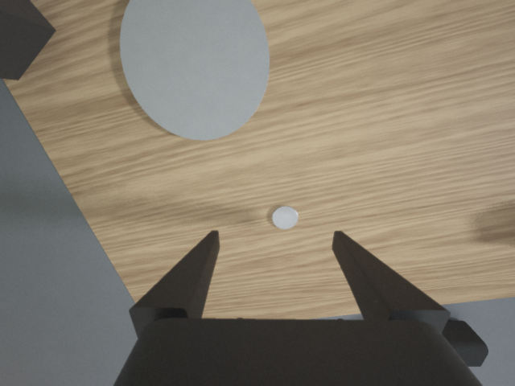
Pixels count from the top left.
Tell me how much farther the gripper must advance to line up with the coin at x=285, y=217. (Unit: cm)
That'd be 2.3 cm.
Tell me how much farther the gripper must advance to line up with the coaster at x=195, y=63. (Unit: cm)
That'd be 2.3 cm.
Tell me how much farther the gripper must advance to line up with the surface at x=500, y=94. (Unit: cm)
That'd be 2.1 cm.
Tell me how much farther the gripper must advance to line up with the surface at x=11, y=71. (Unit: cm)
That'd be 2.4 cm.
